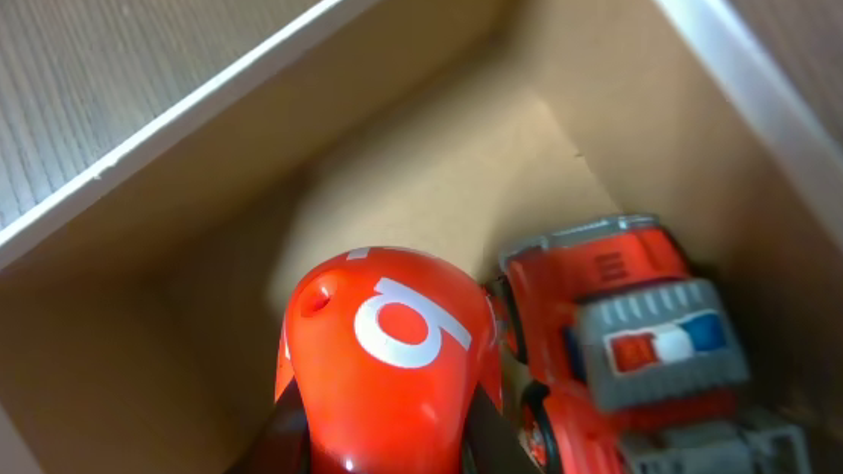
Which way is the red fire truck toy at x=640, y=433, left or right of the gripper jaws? Easy: right.
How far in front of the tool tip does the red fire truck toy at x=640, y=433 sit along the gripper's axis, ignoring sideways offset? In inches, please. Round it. 1 inch or so.
